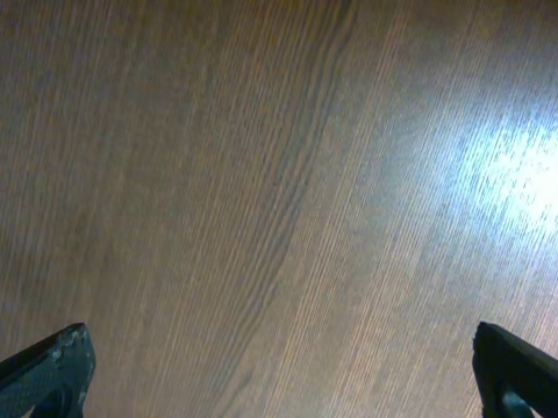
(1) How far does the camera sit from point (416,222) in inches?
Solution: around 11.4 in
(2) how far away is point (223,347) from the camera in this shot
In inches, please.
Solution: around 11.6 in
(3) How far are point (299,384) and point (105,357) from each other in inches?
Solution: around 6.1 in
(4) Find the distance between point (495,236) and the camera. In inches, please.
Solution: around 11.6 in
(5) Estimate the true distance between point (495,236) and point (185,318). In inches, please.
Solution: around 9.8 in
